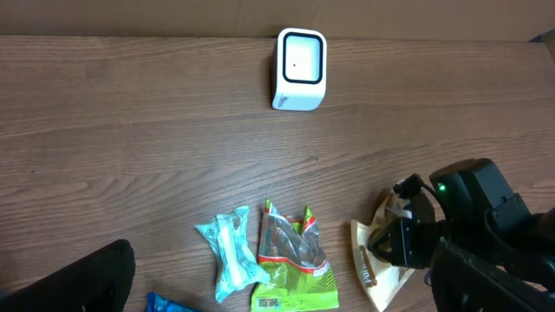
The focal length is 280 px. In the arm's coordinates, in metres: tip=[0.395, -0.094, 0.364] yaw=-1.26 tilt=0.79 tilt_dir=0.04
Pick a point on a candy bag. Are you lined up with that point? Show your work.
Candy bag: at (224, 230)
Going straight down, the gripper lands at: (216, 245)
Error right in the picture ≈ 0.009 m
Error up in the picture ≈ 0.020 m
Picture right, in the arm's axes = (cos(yaw), sin(yaw)) = (cos(-1.26), sin(-1.26)) = (0.306, -0.952)
Picture up, in the arm's axes = (-sin(yaw), cos(yaw)) = (0.952, 0.306)
Move = error right × picture right + error up × picture up = 0.009 × (0.306, -0.952) + 0.020 × (0.952, 0.306) = (0.022, -0.002) m
New position = tip + move = (0.395, -0.094) + (0.022, -0.002) = (0.417, -0.096) m
Distance to move = √(0.022² + (-0.002)²) = 0.022 m
Lined up (within 0.02 m)? 0.022 ≥ 0.02, so no
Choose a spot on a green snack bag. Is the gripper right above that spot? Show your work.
Green snack bag: at (299, 289)
Going straight down, the gripper lands at: (216, 245)
Error right in the picture ≈ 0.129 m
Error up in the picture ≈ -0.065 m
Picture right, in the arm's axes = (cos(yaw), sin(yaw)) = (cos(-1.26), sin(-1.26)) = (0.306, -0.952)
Picture up, in the arm's axes = (-sin(yaw), cos(yaw)) = (0.952, 0.306)
Move = error right × picture right + error up × picture up = 0.129 × (0.306, -0.952) + (-0.065) × (0.952, 0.306) = (-0.022, -0.143) m
New position = tip + move = (0.395, -0.094) + (-0.022, -0.143) = (0.373, -0.237) m
Distance to move = √((-0.022)² + (-0.143)²) = 0.145 m
Lined up (within 0.02 m)? 0.145 ≥ 0.02, so no
